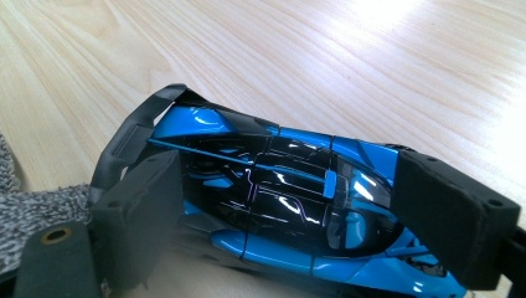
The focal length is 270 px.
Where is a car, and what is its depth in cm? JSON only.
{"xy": [287, 188], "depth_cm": 10.4}
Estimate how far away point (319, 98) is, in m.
0.171
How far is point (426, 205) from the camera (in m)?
0.075
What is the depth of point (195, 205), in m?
0.095
